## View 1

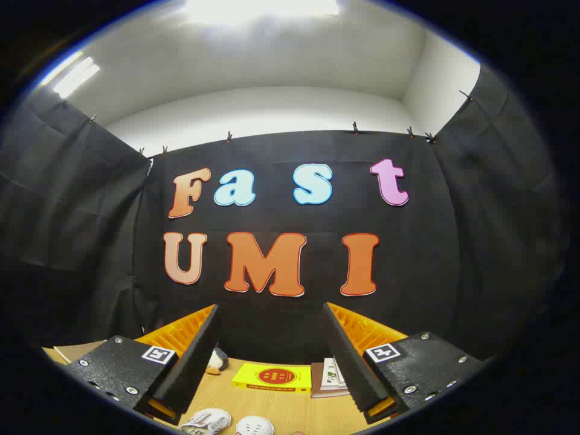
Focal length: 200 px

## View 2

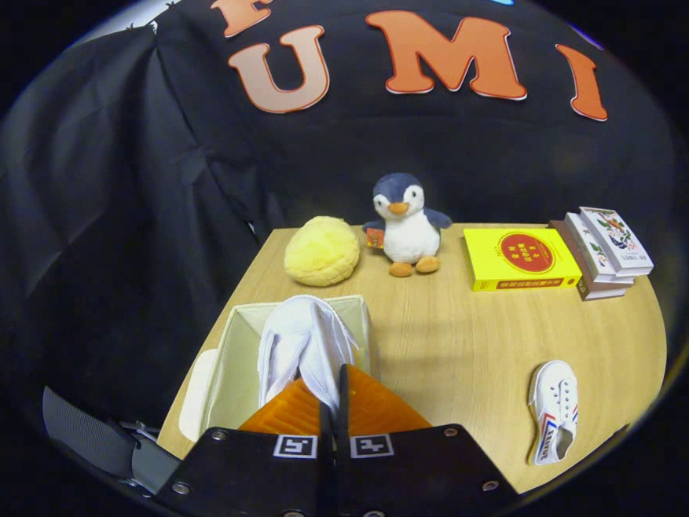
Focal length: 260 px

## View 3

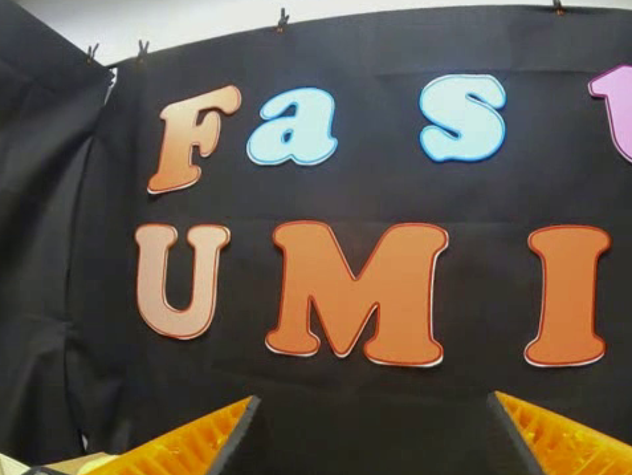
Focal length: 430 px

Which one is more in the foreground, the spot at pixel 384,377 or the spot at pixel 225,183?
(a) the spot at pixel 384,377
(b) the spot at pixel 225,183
(a)
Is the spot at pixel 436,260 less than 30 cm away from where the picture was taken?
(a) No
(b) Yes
(a)
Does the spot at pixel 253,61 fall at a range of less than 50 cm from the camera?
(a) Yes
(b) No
(b)
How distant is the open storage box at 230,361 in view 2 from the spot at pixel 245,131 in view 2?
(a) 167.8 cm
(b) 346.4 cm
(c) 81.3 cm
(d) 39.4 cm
(c)
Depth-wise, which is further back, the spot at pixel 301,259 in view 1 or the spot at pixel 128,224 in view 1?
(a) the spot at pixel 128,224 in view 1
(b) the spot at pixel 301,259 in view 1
(a)
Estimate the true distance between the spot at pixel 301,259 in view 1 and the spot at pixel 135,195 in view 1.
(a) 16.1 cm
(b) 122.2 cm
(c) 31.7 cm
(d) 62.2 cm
(b)
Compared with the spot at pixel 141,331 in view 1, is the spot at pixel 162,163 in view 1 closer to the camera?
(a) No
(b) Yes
(a)
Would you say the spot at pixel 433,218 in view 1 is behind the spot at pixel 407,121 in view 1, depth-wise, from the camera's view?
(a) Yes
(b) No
(b)
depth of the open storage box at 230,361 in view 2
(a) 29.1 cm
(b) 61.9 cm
(a)
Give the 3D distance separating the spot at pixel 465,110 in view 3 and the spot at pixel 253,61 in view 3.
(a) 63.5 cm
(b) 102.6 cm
(a)
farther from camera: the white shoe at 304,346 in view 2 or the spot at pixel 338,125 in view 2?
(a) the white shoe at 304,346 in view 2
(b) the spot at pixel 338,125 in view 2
(b)
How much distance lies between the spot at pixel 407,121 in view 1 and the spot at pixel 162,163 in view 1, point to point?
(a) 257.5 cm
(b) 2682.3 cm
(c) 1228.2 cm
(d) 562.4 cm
(a)
